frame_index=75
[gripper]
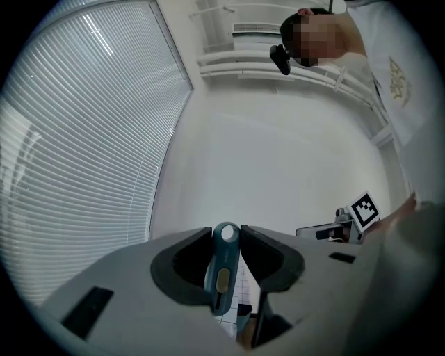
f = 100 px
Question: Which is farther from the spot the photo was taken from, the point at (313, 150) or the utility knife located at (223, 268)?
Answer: point at (313, 150)

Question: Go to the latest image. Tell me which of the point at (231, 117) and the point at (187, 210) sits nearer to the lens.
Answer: point at (187, 210)

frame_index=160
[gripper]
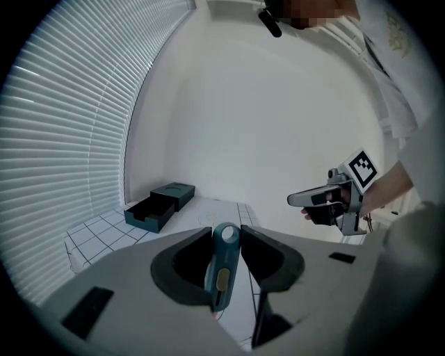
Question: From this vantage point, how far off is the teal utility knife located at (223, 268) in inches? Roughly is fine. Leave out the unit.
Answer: 4

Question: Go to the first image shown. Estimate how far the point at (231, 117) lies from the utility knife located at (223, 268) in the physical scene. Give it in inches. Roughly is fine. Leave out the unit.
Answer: 51

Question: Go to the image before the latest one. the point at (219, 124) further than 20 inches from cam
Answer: Yes.

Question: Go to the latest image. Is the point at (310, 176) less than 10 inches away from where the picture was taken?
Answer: No.

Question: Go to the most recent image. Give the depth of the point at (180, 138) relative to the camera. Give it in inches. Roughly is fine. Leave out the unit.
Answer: 24

